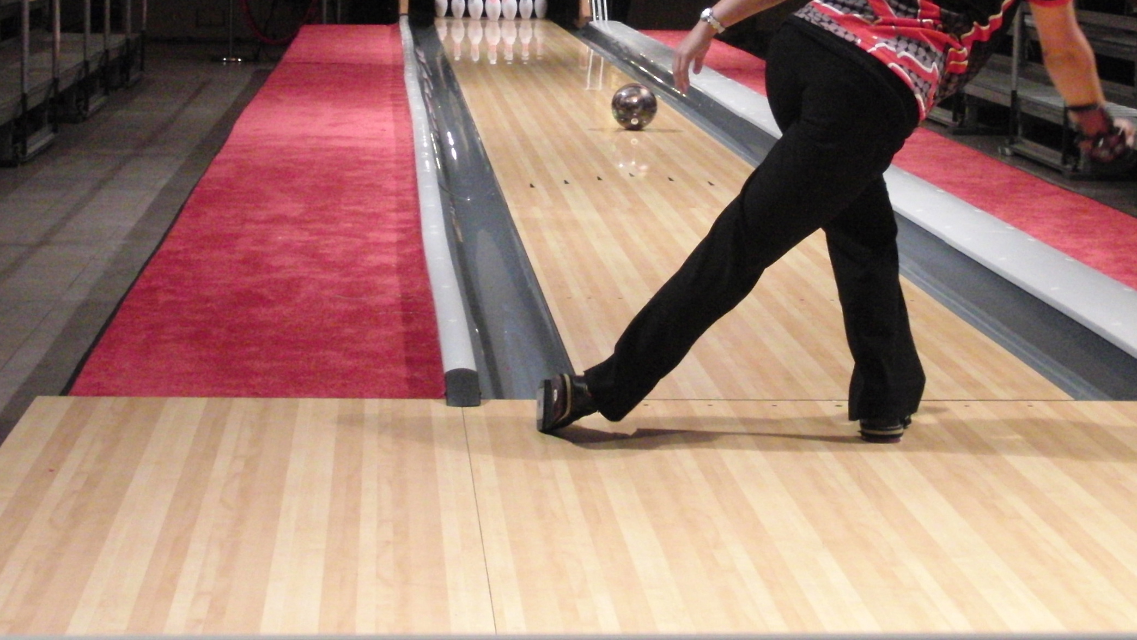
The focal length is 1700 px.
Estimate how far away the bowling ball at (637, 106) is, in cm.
703.9
